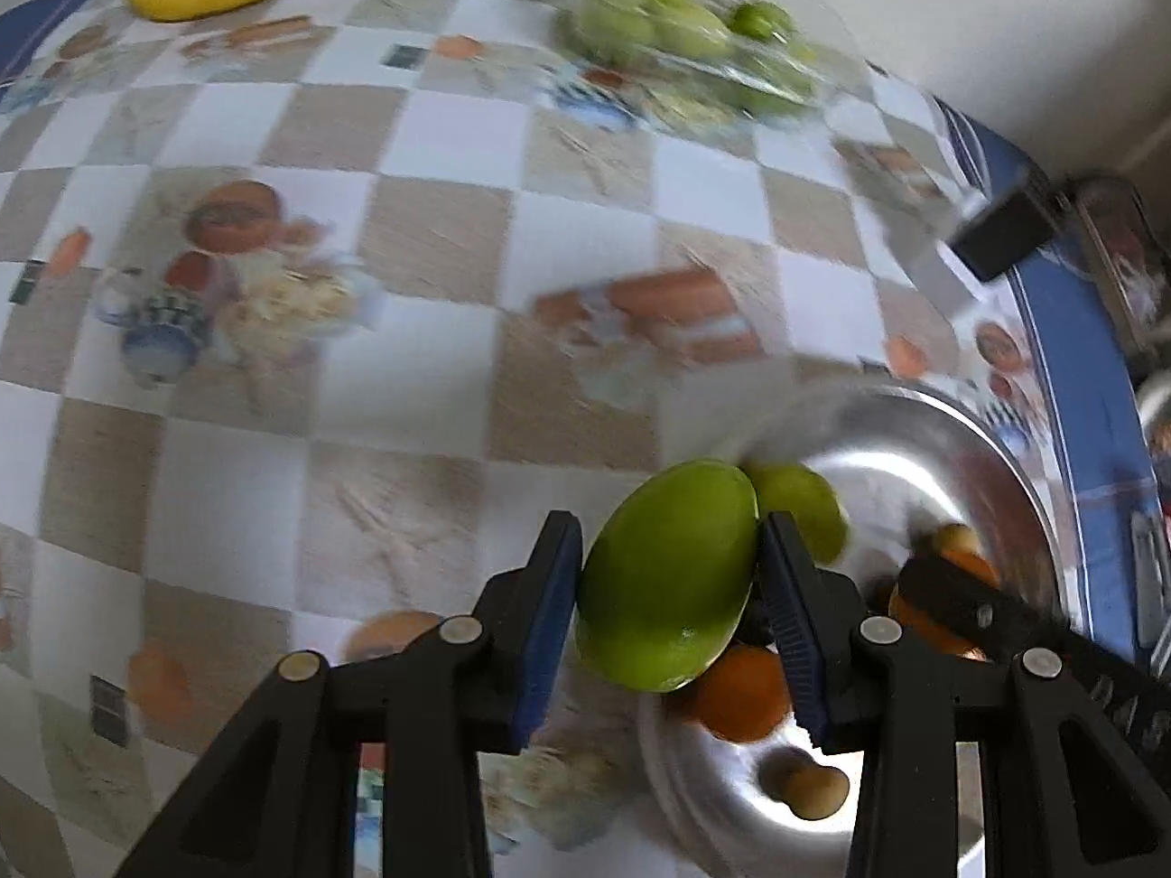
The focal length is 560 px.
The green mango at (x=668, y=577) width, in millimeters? 36 mm
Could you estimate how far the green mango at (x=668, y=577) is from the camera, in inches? 4.3 in
